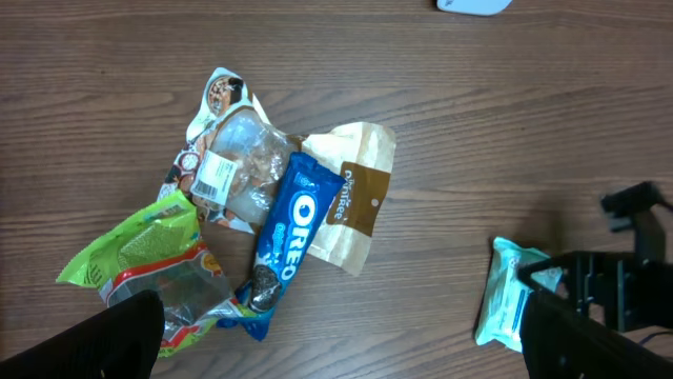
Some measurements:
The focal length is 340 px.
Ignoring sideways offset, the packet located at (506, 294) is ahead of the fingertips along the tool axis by 0.228m.
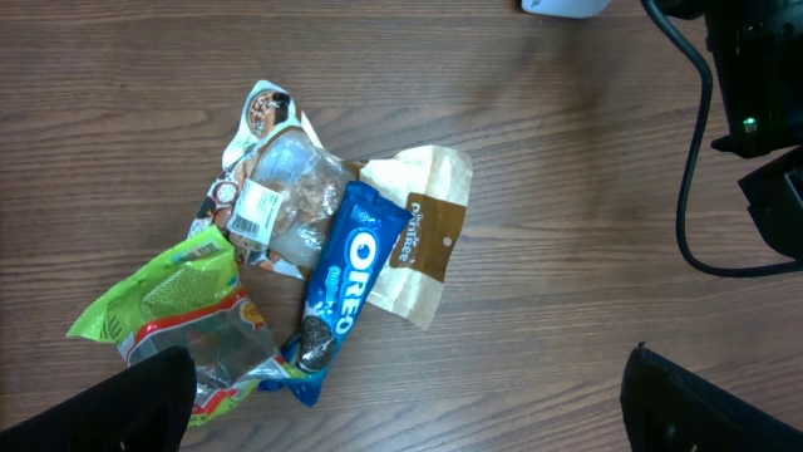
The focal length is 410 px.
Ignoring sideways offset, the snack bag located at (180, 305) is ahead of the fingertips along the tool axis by 0.180m.
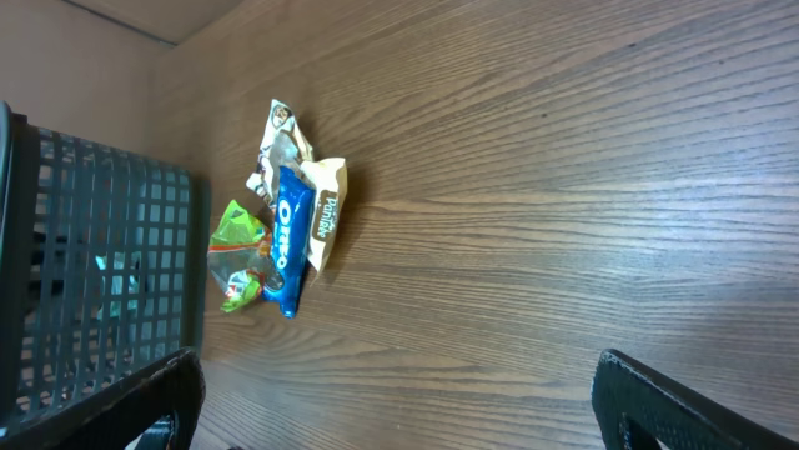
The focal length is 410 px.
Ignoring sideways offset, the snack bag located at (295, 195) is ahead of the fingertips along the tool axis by 0.368m.
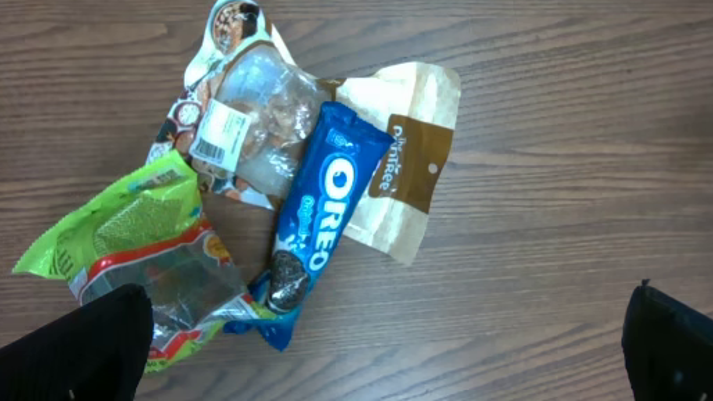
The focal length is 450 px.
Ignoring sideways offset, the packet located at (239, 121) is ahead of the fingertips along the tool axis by 0.237m.
